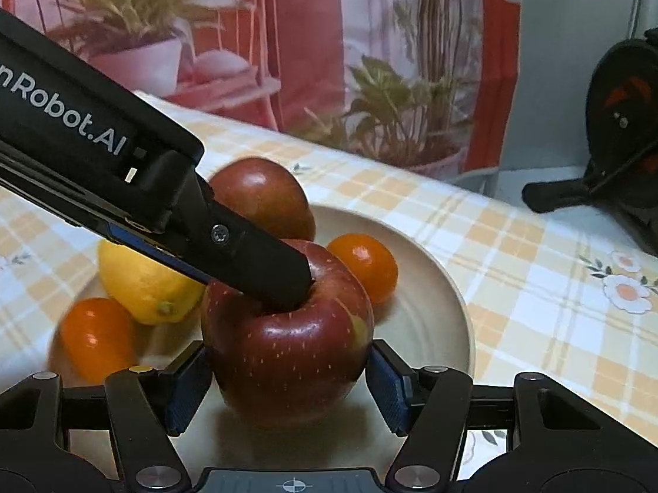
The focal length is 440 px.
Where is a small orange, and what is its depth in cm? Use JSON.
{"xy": [369, 260], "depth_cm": 20.7}
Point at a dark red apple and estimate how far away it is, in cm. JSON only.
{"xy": [281, 369], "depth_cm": 11.3}
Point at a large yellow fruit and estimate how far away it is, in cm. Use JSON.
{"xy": [156, 295], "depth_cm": 19.2}
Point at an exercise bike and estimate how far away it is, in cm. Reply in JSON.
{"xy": [637, 175], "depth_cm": 87.5}
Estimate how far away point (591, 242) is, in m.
0.26
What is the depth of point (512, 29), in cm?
69.8
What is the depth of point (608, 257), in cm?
24.1
